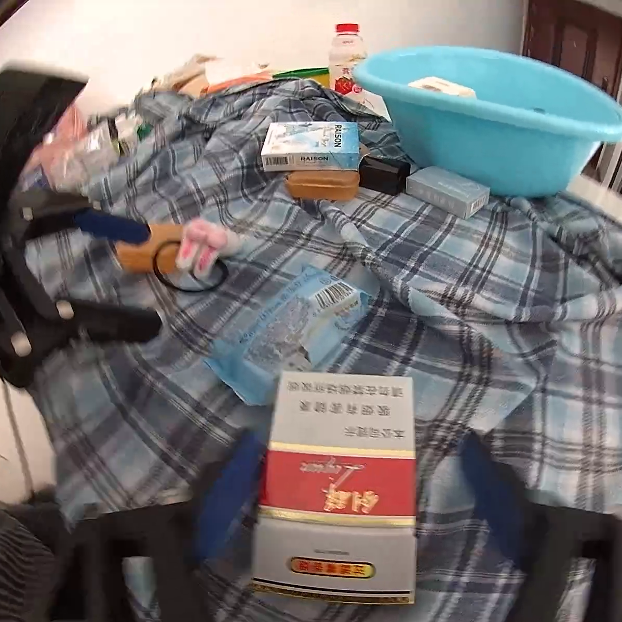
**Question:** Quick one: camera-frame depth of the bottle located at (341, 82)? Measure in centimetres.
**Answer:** 40.2 cm

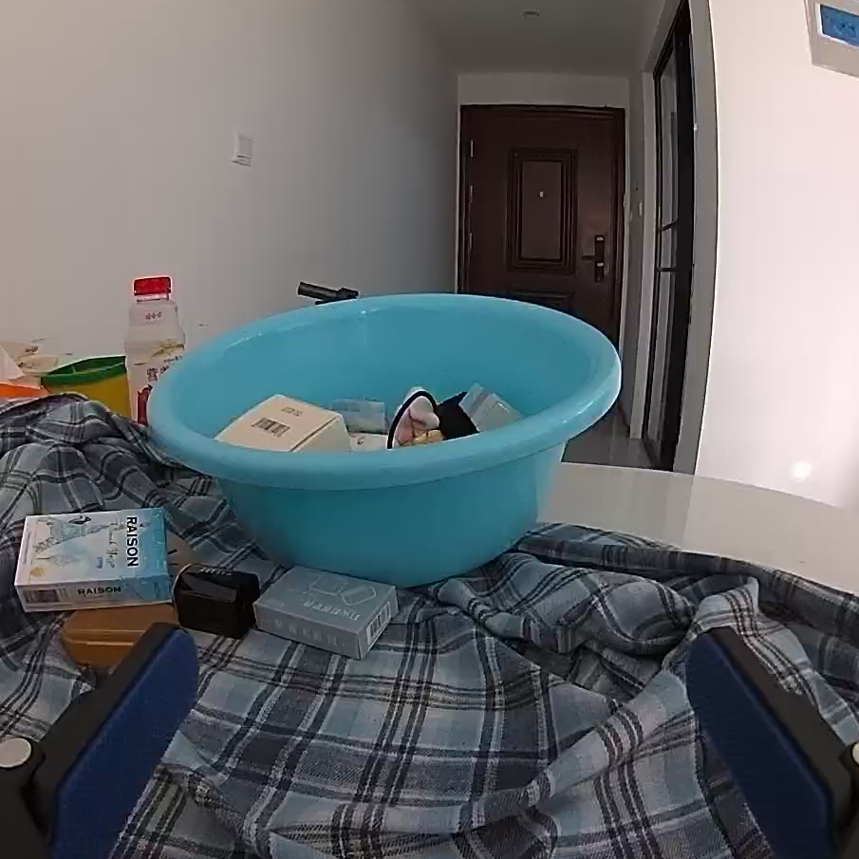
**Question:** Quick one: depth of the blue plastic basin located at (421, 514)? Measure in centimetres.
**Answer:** 29.3 cm

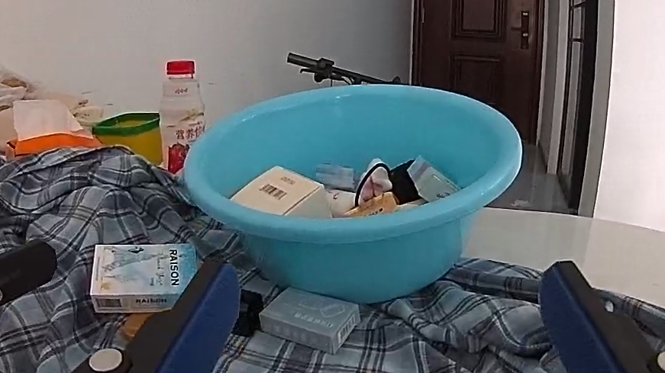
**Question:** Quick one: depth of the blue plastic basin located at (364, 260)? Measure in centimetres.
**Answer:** 33.6 cm

